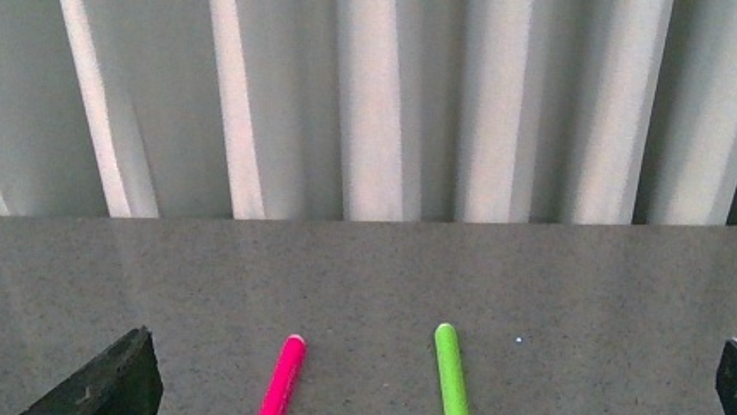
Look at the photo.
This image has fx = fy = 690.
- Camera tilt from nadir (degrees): 61
